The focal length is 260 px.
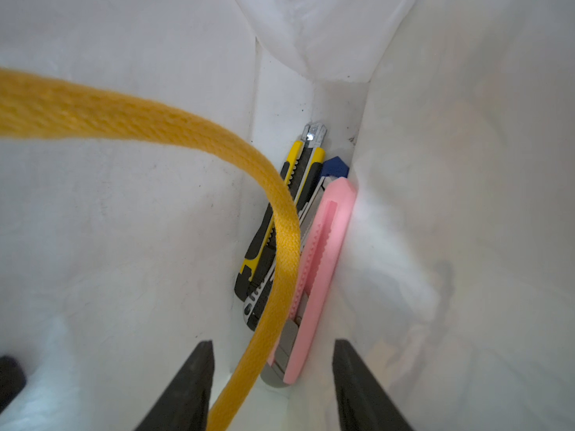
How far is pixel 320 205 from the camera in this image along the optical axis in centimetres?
17.1

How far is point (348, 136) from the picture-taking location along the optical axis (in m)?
0.206

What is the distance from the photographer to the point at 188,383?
2.85 inches

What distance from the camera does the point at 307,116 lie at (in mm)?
220

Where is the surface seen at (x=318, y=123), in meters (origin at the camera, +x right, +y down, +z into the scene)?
(0.024, -0.070, 0.216)

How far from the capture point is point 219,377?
22.6cm

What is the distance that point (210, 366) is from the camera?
89 mm

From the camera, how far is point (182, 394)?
0.069m

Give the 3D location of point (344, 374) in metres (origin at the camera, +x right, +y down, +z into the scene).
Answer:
(0.018, 0.047, 0.086)

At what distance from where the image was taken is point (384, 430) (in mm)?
61

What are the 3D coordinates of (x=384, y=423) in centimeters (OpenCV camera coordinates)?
(2.2, 4.5, 6.3)

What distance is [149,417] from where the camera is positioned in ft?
0.202
